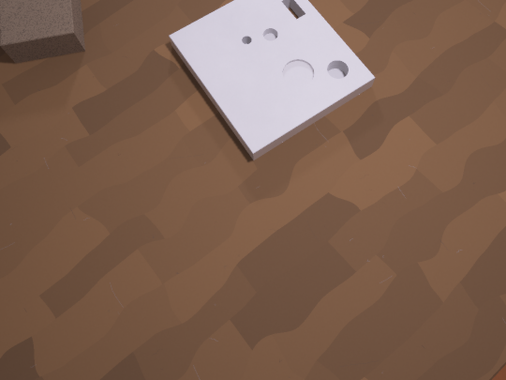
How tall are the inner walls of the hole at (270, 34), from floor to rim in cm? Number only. 0.9
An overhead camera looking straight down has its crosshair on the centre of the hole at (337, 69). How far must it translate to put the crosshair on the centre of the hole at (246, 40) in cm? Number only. 9.8
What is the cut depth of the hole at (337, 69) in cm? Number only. 1.5
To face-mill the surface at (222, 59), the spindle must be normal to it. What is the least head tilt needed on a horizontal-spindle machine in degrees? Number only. 90
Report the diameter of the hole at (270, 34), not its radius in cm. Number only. 1.5
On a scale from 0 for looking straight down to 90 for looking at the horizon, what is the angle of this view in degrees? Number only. 18
